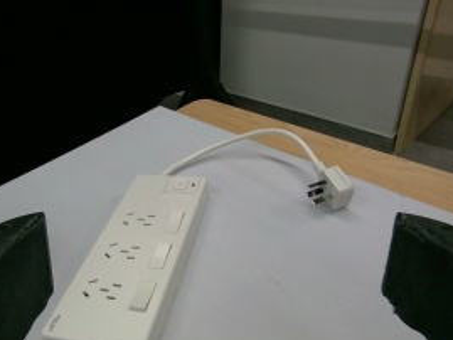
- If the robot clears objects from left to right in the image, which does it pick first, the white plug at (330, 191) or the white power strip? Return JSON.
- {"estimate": "the white power strip"}
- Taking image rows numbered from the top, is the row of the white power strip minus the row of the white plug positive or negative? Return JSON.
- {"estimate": "positive"}
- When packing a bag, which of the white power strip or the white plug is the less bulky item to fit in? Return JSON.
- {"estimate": "the white plug"}
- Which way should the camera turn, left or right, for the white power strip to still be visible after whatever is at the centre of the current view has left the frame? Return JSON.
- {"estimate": "left"}
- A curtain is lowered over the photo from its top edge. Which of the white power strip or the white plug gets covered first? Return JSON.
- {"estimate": "the white plug"}
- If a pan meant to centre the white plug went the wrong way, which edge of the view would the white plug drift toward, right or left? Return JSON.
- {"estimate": "right"}
